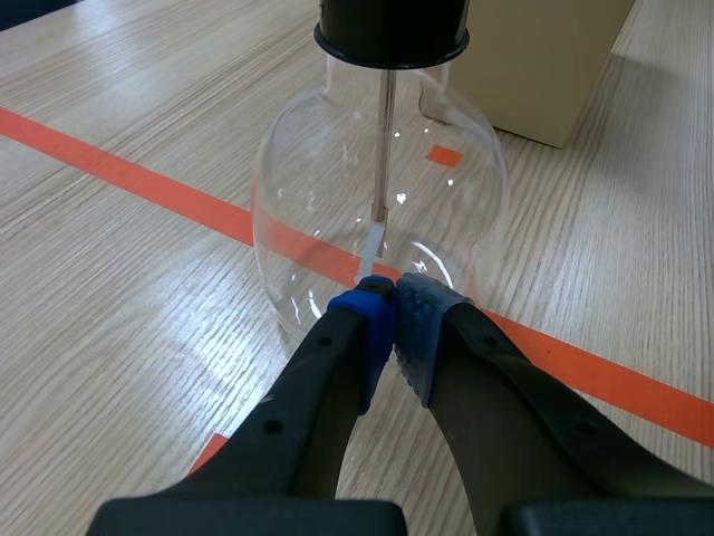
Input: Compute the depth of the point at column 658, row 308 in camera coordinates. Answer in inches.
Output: 8.0 in
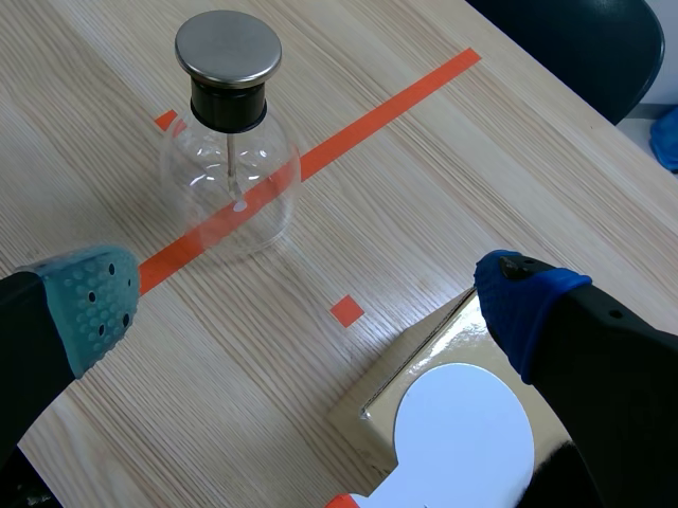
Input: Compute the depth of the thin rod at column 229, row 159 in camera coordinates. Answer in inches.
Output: 9.1 in
